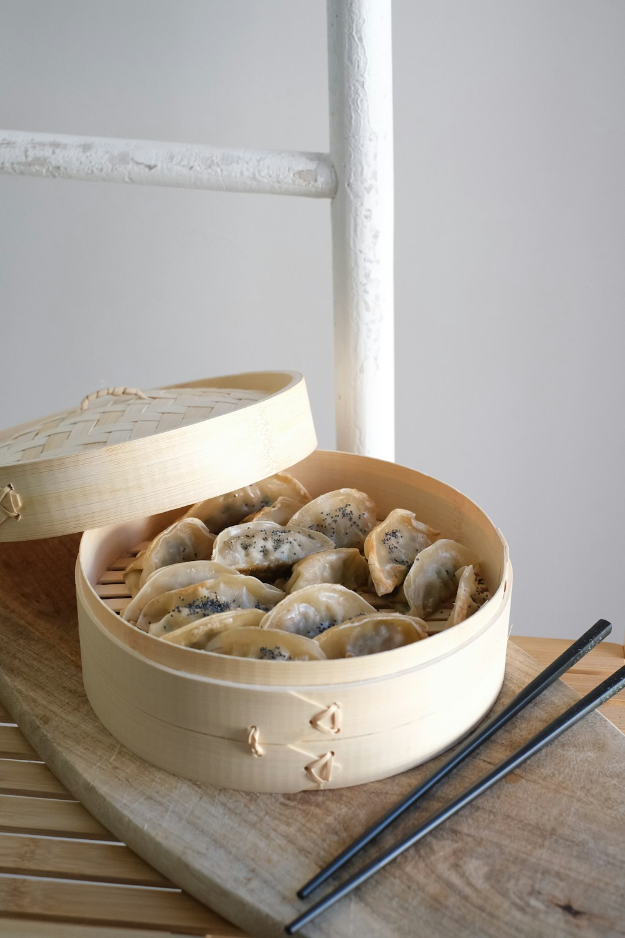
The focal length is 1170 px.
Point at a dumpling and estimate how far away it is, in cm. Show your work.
Pixel: (206, 601)
Endpoints: (139, 618), (281, 590)
Apparent size = √((281 - 139)² + (618 - 590)²) = 145 px
Real size ≈ 7.4 cm
Distance = focal length × real size / apparent size = 1170 × 7.4 / 145 = 59.7 cm
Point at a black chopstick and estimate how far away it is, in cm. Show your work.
Pixel: (465, 748)
Endpoints: (300, 898), (609, 625)
Apparent size = √((609 - 300)² + (898 - 625)²) = 412 px
Real size ≈ 20.1 cm
Distance = focal length × real size / apparent size = 1170 × 20.1 / 412 = 57.1 cm
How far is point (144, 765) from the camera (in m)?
0.566
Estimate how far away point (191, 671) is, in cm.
53.3
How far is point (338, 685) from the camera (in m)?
0.522
